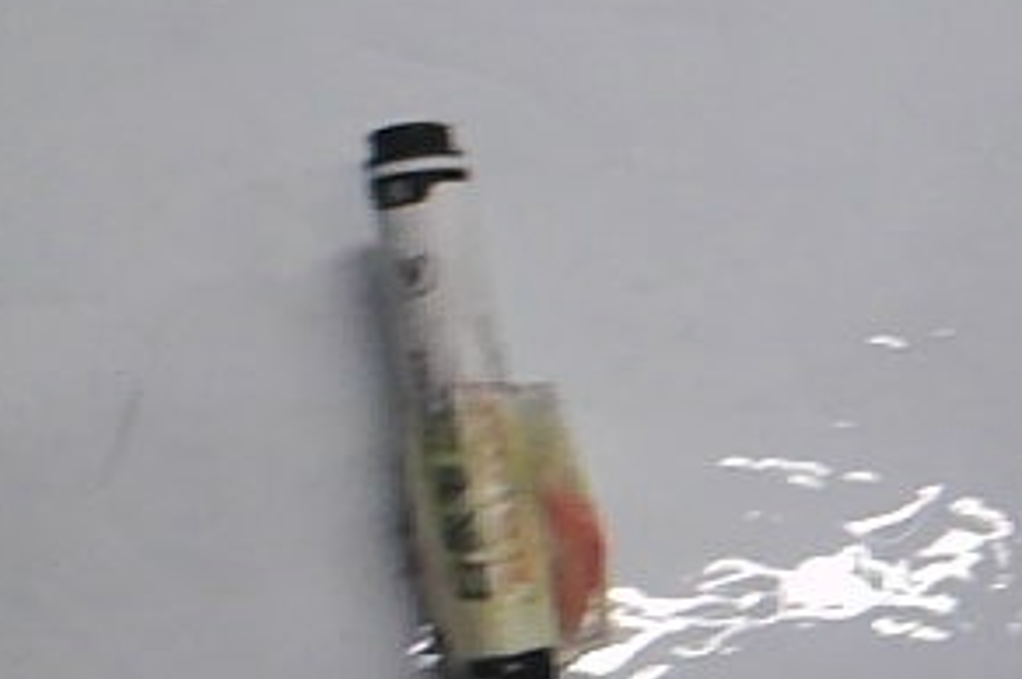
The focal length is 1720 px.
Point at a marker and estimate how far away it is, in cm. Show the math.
Pixel: (474, 505)
Edge pixels: (417, 565), (549, 547)
Apparent size = √((549 - 417)² + (565 - 547)²) = 133 px
Actual size ≈ 2.0 cm
Distance = focal length · actual size / apparent size = 1720 · 2.0 / 133 = 25.9 cm
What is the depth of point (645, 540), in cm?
28.2
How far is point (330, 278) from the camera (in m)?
0.272
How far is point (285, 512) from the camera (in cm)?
27.1
